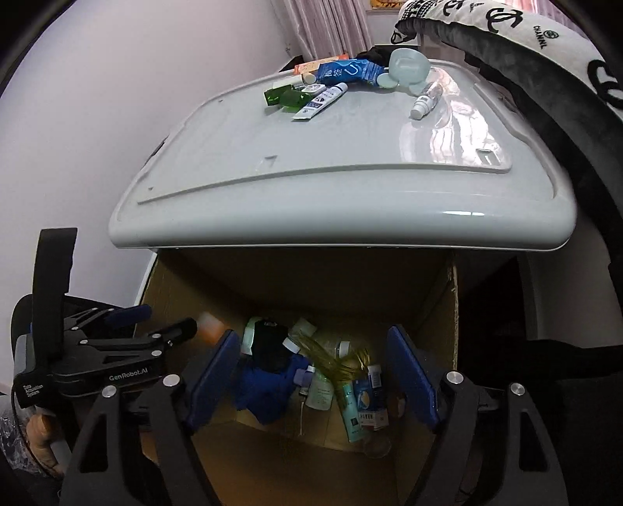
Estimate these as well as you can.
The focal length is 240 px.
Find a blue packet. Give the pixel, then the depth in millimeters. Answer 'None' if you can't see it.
346,71, 268 millimetres

